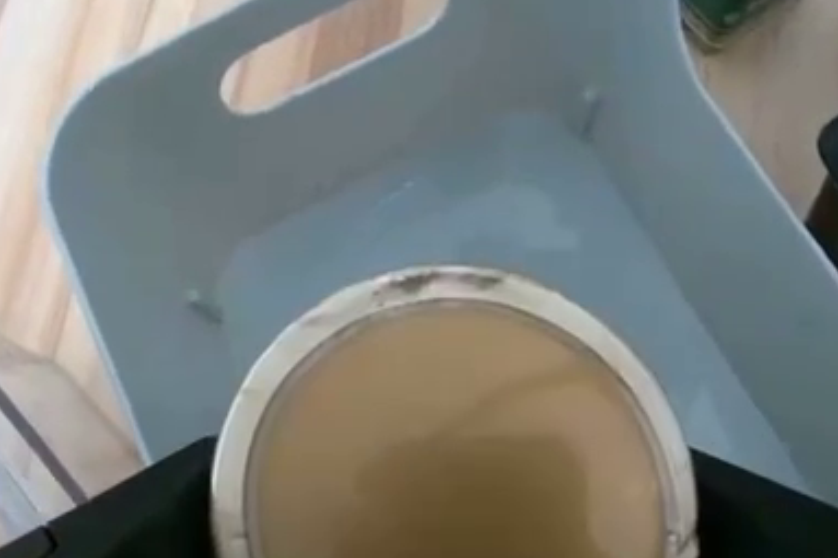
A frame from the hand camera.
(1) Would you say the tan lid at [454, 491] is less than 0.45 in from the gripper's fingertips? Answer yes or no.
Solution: No
